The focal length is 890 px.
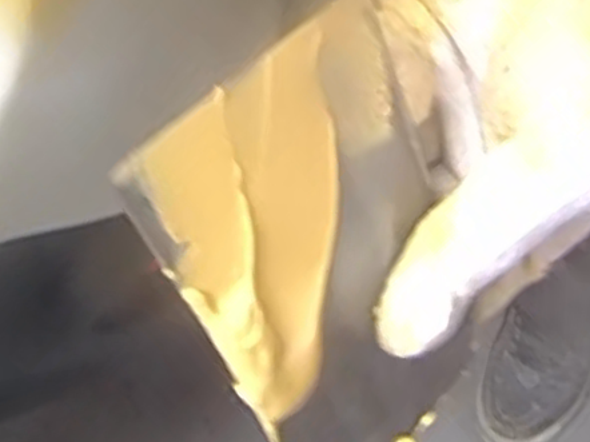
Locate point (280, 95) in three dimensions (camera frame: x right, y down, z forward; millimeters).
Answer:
(-3, -28, 199)

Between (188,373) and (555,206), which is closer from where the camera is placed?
(555,206)

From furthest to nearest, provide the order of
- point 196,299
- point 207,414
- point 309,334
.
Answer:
1. point 207,414
2. point 309,334
3. point 196,299

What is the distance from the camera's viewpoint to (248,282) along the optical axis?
0.676 ft

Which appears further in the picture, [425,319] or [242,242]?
[425,319]

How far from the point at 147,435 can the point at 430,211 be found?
2.691ft

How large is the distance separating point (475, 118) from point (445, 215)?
0.101ft

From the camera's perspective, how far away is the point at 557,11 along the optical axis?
0.208 meters

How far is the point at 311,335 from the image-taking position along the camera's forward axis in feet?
0.725

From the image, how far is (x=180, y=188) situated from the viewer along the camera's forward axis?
190 millimetres

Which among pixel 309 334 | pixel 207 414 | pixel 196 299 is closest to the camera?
pixel 196 299

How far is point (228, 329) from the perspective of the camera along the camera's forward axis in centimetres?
20.4

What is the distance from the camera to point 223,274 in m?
0.202

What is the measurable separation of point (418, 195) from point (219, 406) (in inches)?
31.45

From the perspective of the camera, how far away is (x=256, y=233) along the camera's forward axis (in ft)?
0.674

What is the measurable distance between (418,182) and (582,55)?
54 mm

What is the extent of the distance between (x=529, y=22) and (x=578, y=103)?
2.3 cm

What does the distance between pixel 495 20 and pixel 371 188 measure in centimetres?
5.3

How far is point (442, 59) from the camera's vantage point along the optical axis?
249mm

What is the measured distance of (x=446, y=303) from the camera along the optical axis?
230mm

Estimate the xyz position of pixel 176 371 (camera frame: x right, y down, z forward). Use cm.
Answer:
(-13.6, 17.4, 102.7)

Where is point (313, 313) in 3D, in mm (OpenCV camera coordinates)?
(4, 23, 221)
